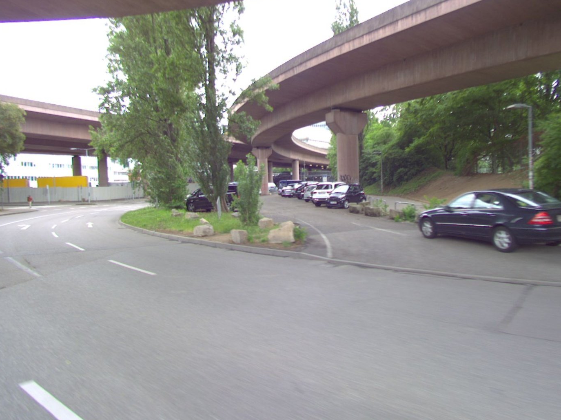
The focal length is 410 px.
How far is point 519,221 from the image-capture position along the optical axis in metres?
9.18

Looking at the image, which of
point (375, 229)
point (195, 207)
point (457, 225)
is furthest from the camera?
point (195, 207)

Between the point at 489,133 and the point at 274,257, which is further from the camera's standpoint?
the point at 489,133

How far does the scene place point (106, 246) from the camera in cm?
1414

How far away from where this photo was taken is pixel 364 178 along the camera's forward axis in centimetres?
5138

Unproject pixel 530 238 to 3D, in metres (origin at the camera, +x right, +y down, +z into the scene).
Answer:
(5.47, 0.60, 8.98)

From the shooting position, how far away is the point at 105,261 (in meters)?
10.5

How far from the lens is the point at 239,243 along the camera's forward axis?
44.1 ft

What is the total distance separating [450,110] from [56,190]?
65670mm

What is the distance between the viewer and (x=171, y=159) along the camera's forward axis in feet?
95.3

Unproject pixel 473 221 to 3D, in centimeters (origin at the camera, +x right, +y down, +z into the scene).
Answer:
(495, 28, 1048)

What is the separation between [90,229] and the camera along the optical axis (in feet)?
76.0

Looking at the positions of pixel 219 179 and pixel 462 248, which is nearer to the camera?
pixel 462 248

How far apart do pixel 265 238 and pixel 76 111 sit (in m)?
59.9

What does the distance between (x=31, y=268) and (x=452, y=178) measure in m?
31.5

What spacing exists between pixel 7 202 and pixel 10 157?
26.0 m

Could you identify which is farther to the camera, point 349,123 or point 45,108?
point 45,108

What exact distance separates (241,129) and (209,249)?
11151 millimetres

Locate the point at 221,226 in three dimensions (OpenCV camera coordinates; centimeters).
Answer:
(-257, 69, 1777)

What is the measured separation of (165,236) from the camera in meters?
17.2

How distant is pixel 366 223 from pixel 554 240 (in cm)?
855

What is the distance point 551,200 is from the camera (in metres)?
9.57

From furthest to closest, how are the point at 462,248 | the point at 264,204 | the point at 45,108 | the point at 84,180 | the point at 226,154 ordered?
the point at 84,180 → the point at 45,108 → the point at 226,154 → the point at 264,204 → the point at 462,248
